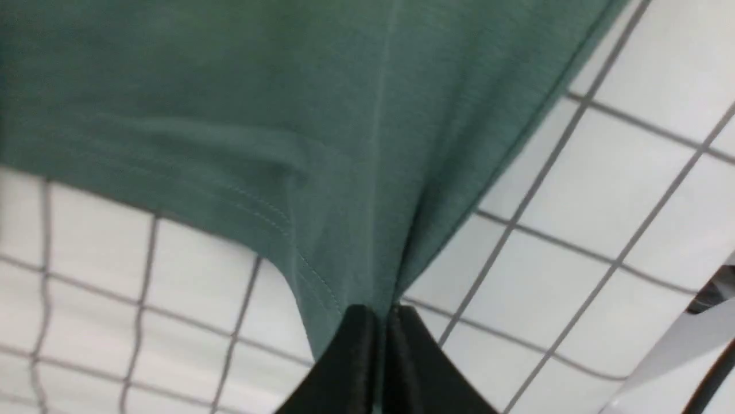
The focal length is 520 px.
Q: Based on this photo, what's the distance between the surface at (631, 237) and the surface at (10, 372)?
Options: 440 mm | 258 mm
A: 258 mm
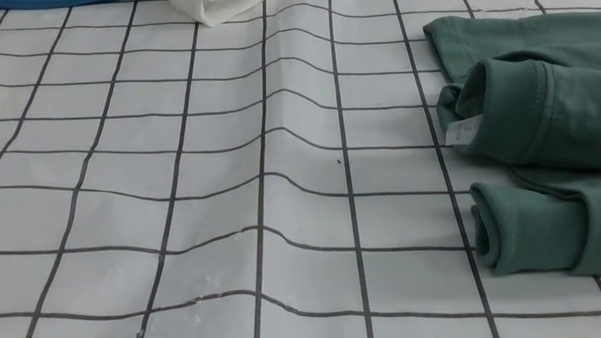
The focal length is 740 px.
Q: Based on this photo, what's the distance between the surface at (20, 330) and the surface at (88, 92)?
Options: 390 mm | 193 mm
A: 193 mm
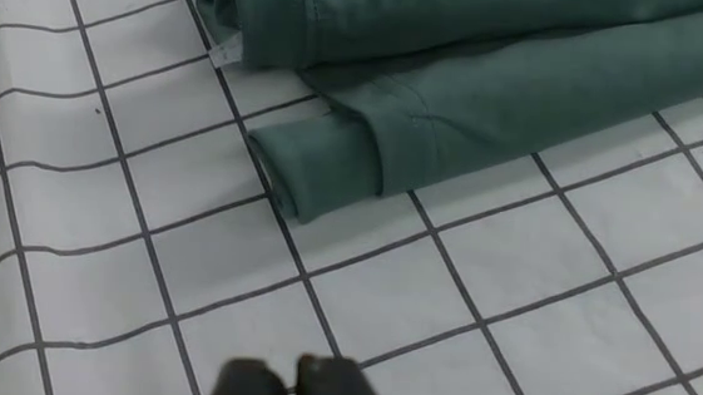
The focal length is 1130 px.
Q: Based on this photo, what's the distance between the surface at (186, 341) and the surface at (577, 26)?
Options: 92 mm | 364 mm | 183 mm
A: 183 mm
